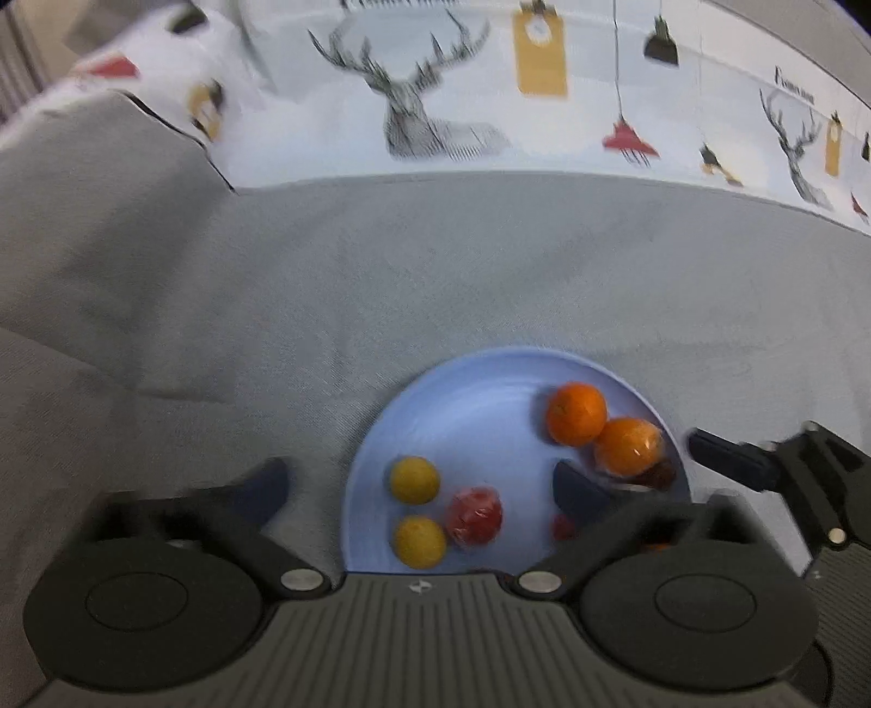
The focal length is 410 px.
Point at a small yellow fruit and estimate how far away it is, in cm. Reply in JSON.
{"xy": [415, 482], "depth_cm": 20.1}
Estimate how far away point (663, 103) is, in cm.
36.1
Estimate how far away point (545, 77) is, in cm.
35.4
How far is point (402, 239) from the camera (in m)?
0.304
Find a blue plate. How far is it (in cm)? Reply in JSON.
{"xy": [473, 414], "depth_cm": 23.1}
